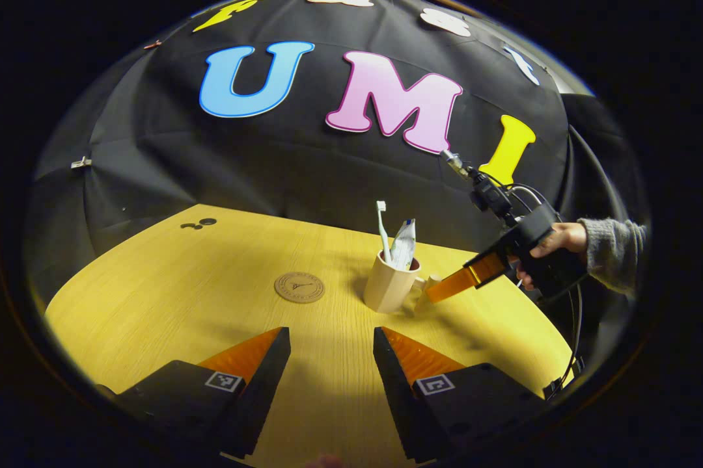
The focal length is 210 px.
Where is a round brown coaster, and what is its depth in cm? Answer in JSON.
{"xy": [299, 286], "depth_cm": 35.4}
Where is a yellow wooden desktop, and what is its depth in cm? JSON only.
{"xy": [180, 305], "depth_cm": 23.3}
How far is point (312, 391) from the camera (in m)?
0.169
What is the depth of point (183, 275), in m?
0.298
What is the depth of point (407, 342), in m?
0.120
